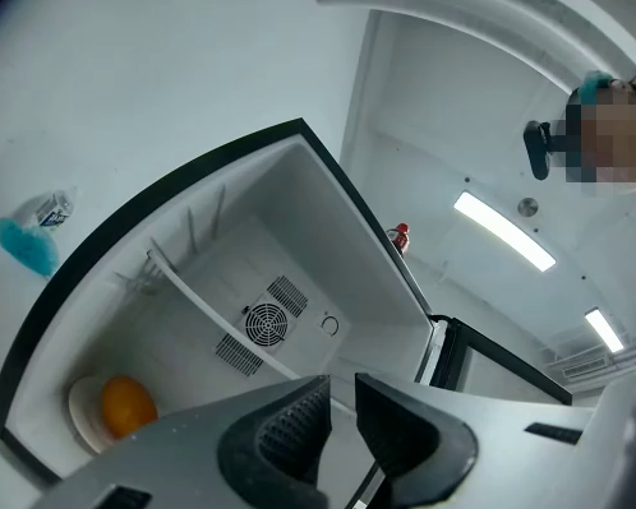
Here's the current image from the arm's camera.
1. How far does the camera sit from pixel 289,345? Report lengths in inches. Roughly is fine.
Around 14 inches.
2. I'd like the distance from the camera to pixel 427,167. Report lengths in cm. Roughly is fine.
About 187 centimeters.
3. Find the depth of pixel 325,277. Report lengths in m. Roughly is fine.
Looks like 0.39 meters.
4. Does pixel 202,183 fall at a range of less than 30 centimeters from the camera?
Yes.
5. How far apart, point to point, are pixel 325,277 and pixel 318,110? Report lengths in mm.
I'd say 1096 millimeters.
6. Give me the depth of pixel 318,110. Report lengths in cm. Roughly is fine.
Around 102 centimeters.
